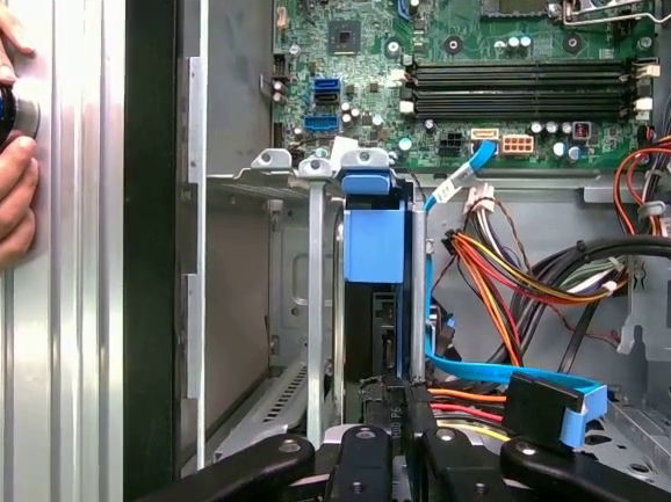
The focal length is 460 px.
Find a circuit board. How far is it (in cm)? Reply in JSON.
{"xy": [347, 33], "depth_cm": 31.2}
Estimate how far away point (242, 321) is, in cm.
26.8
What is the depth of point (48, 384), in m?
0.356
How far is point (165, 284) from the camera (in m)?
0.159
